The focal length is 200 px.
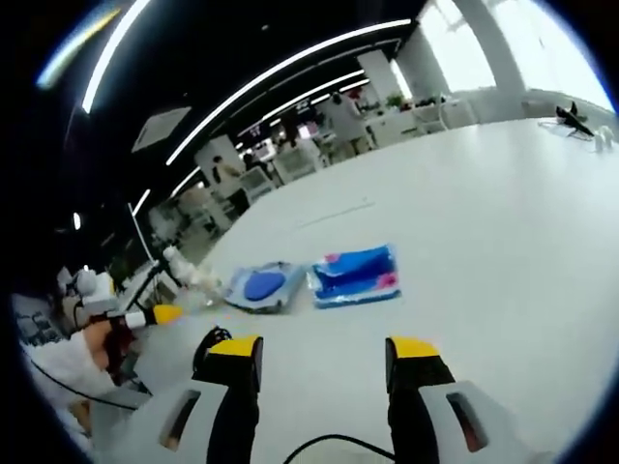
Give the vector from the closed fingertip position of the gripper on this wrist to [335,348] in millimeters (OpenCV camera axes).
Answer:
(7, 77, 101)

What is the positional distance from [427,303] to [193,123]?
4.782 m

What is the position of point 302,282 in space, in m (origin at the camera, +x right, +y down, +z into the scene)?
(-0.033, 0.075, 0.365)

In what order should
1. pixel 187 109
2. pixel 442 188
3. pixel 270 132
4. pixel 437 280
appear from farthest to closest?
pixel 270 132, pixel 187 109, pixel 442 188, pixel 437 280

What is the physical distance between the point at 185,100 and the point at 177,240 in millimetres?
3461

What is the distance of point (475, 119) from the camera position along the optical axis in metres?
2.062

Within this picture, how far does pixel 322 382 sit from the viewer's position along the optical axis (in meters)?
0.196

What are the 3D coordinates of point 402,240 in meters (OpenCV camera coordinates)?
(0.142, -0.002, 0.333)

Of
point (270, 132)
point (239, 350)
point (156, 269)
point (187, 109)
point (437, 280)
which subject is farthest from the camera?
point (270, 132)

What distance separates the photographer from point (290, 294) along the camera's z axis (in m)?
0.341

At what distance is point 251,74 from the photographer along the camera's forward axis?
9.069 ft

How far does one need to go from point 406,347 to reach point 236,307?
0.387 metres

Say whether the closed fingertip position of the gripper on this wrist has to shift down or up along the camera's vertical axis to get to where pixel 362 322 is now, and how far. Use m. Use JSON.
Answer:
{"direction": "down", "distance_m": 0.048}

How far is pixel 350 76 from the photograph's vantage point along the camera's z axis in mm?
4135

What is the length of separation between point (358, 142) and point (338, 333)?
2.848 m

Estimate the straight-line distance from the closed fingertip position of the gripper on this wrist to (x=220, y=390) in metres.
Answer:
0.090

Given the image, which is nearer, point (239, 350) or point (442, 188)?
point (239, 350)

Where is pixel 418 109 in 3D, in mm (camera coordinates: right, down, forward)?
(1502, -2025, 2398)

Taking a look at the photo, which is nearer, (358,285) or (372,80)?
(358,285)

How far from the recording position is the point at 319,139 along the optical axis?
3.053 m

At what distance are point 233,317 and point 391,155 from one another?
81.0 cm

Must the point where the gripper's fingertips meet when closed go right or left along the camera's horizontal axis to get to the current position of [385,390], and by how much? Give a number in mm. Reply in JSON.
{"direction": "right", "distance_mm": 54}

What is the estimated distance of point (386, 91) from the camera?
4154 mm

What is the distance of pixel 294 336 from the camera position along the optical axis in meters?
0.271

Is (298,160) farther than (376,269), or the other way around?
(298,160)

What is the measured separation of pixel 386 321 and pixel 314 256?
222 millimetres

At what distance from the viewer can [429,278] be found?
24.5 cm
